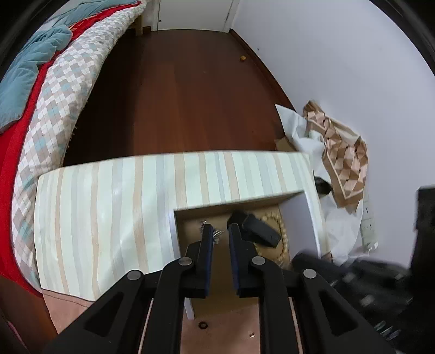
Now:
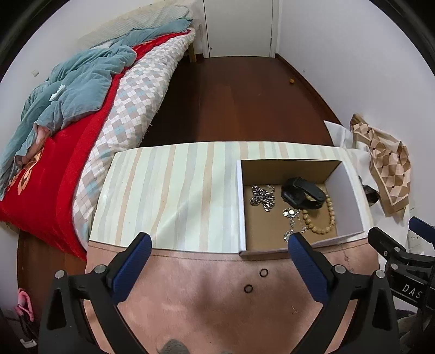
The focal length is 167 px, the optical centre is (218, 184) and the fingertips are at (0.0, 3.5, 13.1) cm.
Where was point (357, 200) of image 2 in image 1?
[315, 230]
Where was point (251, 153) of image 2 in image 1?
[189, 175]
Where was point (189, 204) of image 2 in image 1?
[123, 252]
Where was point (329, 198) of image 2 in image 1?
[283, 224]
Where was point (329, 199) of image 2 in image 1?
[283, 225]
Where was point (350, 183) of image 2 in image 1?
[309, 215]
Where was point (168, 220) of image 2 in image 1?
[105, 269]
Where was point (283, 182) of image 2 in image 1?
[230, 213]
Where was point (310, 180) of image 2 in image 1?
[263, 206]
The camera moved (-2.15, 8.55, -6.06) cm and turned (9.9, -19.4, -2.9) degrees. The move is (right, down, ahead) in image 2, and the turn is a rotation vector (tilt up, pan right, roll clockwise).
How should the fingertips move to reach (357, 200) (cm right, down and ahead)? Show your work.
Match in image 1: (315, 230)
Lens distortion: too large to triangulate
Estimated depth: about 18.1 cm
Right of the camera: about 20.3 cm
Down from the camera: about 2.2 cm
From the fingertips = (right, down, depth) - fingertips = (20.3, 2.2, 18.1) - (0.0, 3.5, 13.1) = (20.3, -1.3, 5.0) cm
If I closed now, would that point be between the fingertips? no
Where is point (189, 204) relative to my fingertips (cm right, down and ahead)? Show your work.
Match in image 1: (123, 252)
Lens distortion: too large to triangulate
Estimated depth: about 26.2 cm
Right of the camera = (x - centre x) * depth / focal length = (189 - 218) * 26.2 / 167 = -4.5 cm
Down from the camera = (y - centre y) * depth / focal length = (204 - 184) * 26.2 / 167 = 3.1 cm
From the fingertips = (right, down, depth) - fingertips = (-4.5, 3.1, 26.2) - (0.0, 3.5, 13.1) = (-4.5, -0.4, 13.1) cm
If I closed now, would that point be between the fingertips? no
